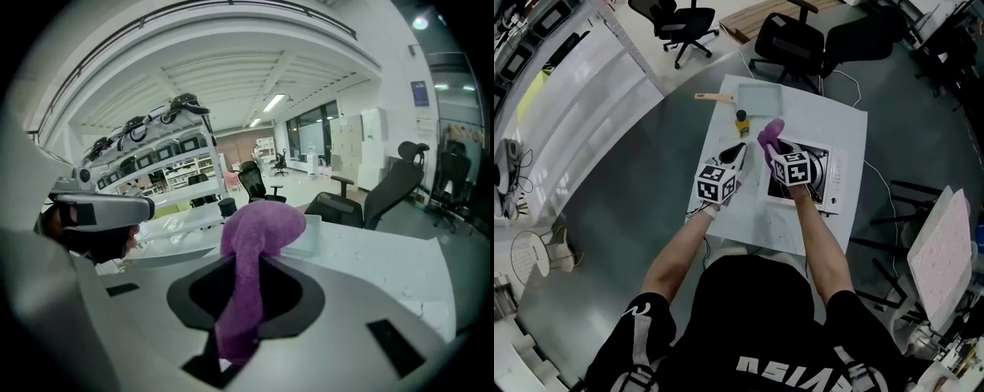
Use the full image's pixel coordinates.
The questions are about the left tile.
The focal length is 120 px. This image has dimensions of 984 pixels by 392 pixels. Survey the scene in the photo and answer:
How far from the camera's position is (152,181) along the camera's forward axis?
17.744 ft

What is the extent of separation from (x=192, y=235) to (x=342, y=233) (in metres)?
2.187

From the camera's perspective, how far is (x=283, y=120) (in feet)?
15.461

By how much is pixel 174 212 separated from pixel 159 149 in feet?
3.916

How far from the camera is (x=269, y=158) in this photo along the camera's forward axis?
5166 millimetres

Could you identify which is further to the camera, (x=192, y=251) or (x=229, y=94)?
(x=229, y=94)

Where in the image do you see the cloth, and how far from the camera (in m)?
[259, 230], 0.102 m

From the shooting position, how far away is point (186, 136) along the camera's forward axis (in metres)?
1.094

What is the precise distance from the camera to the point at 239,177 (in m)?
1.866

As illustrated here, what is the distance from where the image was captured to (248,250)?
0.313ft

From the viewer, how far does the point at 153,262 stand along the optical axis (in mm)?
1306

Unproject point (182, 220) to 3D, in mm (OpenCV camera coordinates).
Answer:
(-934, 327, 1495)

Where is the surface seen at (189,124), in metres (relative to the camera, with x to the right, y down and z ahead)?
(-0.788, -0.971, 1.297)

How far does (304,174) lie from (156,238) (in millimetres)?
4733

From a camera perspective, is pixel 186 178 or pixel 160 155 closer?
pixel 160 155

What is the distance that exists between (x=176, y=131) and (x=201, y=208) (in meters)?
1.193

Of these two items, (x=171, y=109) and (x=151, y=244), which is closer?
(x=171, y=109)

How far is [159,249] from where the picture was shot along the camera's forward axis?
63.85 inches
